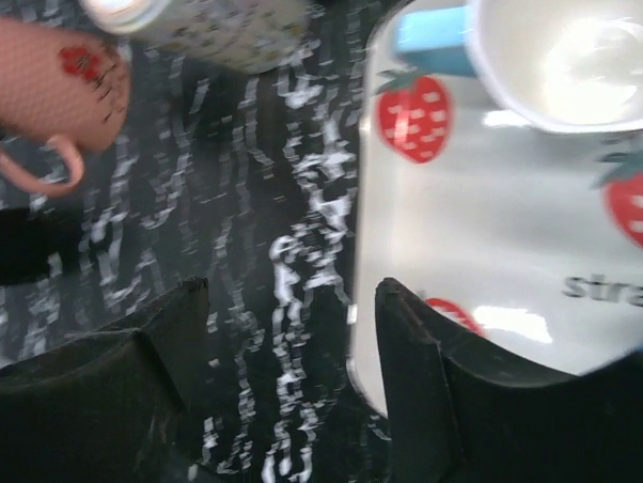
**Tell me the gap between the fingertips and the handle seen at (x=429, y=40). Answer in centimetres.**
10.6 centimetres

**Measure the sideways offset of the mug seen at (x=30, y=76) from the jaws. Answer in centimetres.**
16.0 centimetres left

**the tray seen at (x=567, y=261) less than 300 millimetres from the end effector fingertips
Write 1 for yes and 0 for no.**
1

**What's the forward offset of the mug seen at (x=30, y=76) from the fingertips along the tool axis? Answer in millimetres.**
169 millimetres

